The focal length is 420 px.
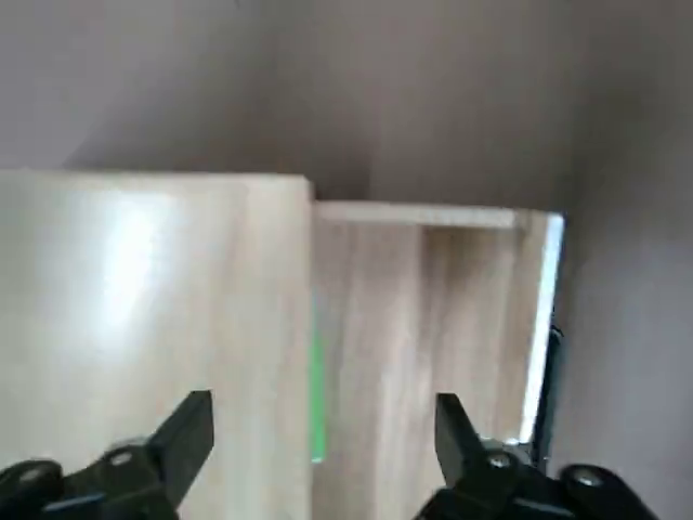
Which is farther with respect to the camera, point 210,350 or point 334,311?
point 334,311

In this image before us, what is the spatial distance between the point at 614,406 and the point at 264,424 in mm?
422

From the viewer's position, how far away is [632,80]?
16.20 inches

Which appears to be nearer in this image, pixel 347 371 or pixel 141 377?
pixel 141 377

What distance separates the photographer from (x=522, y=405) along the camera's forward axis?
0.933 feet

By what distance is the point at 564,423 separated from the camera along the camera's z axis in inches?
18.36

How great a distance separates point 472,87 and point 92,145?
0.372 m

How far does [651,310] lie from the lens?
45.0cm

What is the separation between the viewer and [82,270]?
0.707ft

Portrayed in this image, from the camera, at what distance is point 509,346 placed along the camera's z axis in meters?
0.293

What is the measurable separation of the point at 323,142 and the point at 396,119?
0.247ft

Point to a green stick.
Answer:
[315,394]

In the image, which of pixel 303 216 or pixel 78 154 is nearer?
pixel 303 216

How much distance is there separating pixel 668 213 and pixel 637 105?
11.7cm

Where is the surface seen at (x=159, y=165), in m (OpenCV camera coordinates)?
(-0.184, -0.098, 0.407)

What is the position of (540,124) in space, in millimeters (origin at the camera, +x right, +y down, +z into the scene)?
(191, -141, 415)

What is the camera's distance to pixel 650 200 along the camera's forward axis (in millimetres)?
431

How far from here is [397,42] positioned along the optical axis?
397 mm
